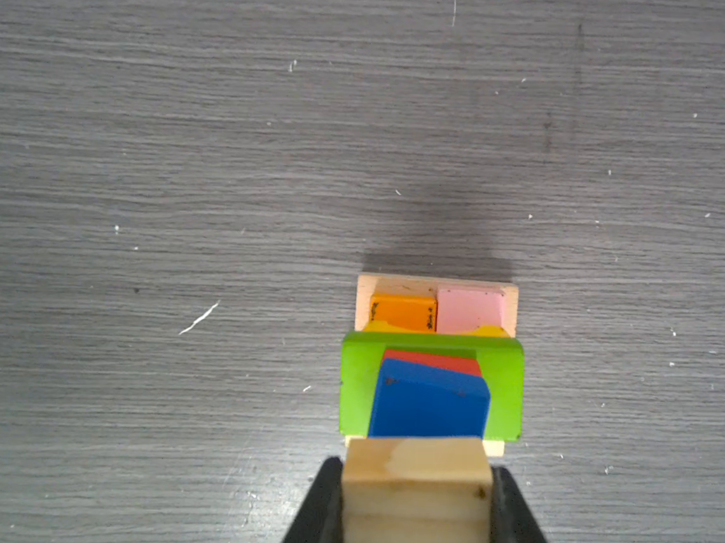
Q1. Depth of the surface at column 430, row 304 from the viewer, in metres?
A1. 0.183 m.

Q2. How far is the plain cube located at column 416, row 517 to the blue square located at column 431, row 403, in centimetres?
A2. 3.0 cm.

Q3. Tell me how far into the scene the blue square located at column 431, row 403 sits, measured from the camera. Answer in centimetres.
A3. 11.2 cm.

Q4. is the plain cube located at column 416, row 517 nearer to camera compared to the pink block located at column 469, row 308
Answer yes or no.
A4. Yes.

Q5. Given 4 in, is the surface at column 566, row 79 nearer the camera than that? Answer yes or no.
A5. No.

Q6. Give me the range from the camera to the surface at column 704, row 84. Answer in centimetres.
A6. 18.2 cm.

